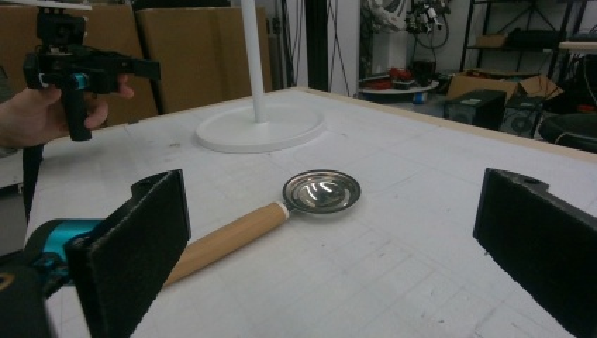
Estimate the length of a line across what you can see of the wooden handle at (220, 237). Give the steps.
Physical size ≈ 1.9 cm
Edges: (216, 229), (228, 252)
Apparent size = √((228 - 216)² + (252 - 229)²) = 26 px
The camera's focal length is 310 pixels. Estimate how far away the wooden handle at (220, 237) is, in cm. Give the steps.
Depth = focal length · physical size / apparent size = 310 · 1.9 / 26 = 22.7 cm
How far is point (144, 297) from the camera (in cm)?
6.9
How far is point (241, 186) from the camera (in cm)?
33.2
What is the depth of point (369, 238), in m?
0.241
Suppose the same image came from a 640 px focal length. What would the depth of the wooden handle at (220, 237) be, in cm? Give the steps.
Depth = focal length · physical size / apparent size = 640 · 1.9 / 26 = 46.8 cm
